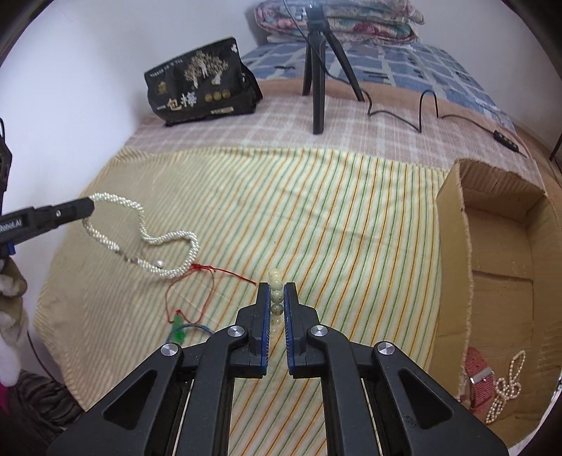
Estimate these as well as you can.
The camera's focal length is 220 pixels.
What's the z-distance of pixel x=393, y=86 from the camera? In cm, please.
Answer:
Approx. 36.0 centimeters.
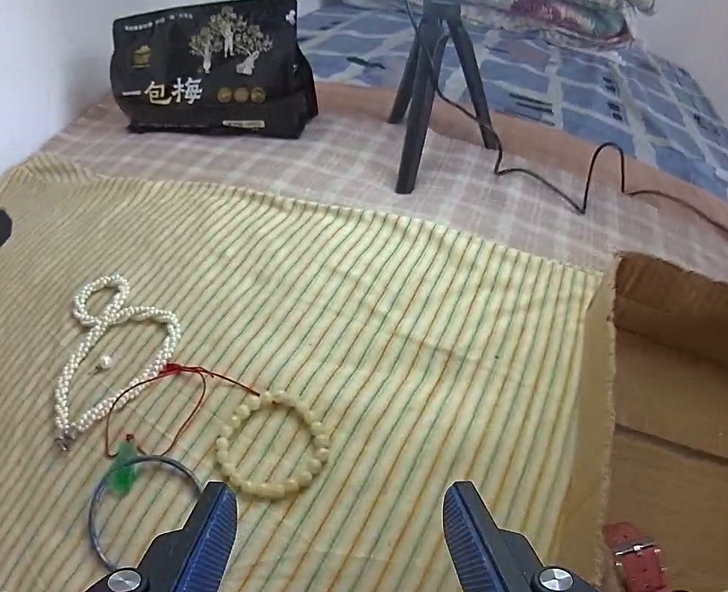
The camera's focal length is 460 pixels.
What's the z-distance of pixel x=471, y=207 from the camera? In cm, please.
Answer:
Approx. 37.4 centimeters.
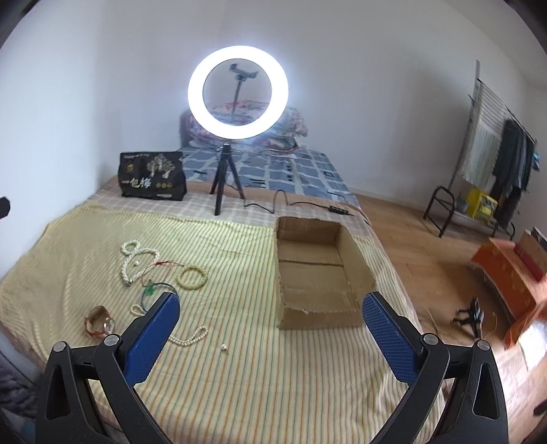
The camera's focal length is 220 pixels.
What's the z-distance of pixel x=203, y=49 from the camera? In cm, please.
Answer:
Approx. 112.5 centimeters.
